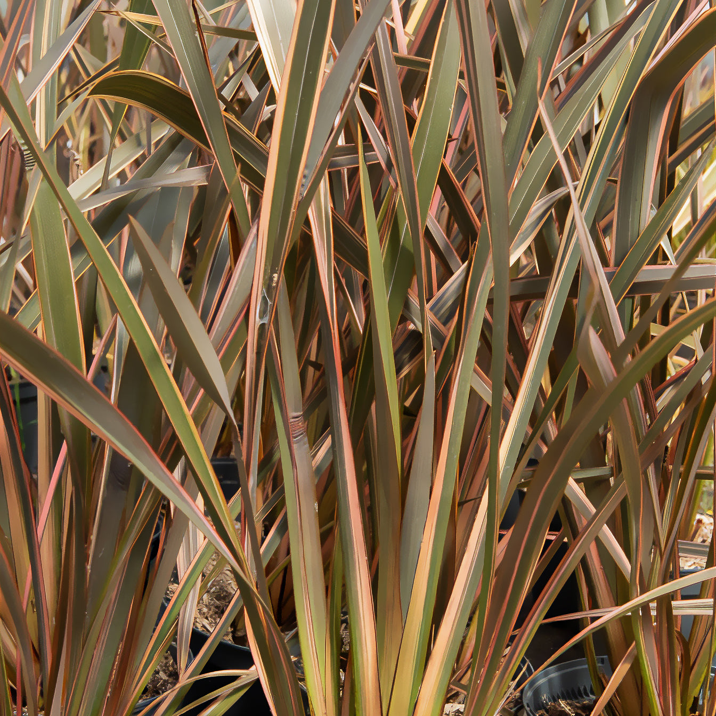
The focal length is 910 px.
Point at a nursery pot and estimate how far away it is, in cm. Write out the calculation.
Pixel: (569, 586)
Opposite edges: (552, 519), (562, 615)
Apparent size = sqrt((562 - 552)^2 + (615 - 519)^2) = 97 px
True size ≈ 14.5 cm
Depth = focal length * true size / apparent size = 910 * 14.5 / 97 = 136.0 cm
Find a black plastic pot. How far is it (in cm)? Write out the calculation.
Pixel: (26, 420)
Opposite edges: (22, 380), (33, 474)
Apparent size = sqrt((33 - 22)^2 + (474 - 380)^2) = 95 px
True size ≈ 17.5 cm
Depth = focal length * true size / apparent size = 910 * 17.5 / 95 = 167.6 cm
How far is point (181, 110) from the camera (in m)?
0.852
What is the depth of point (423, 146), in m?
0.890
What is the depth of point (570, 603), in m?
1.371
